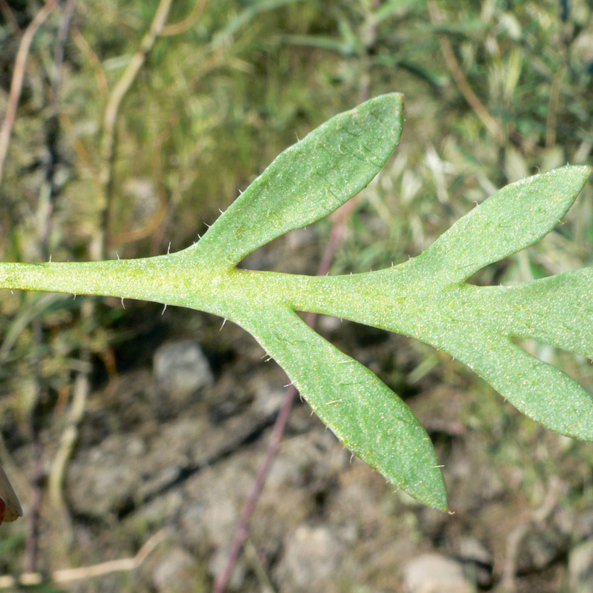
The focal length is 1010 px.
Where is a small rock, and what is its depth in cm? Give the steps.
Location: (181, 368)
Endpoints: (159, 347), (203, 387)
Apparent span = √((203 - 159)² + (387 - 347)²) = 59 px
Physical span ≈ 1.8 cm
Depth = focal length · physical span / apparent span = 1010 · 1.8 / 59 = 30.8 cm
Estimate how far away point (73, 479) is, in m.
0.276
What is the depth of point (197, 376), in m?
0.308
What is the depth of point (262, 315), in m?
0.078
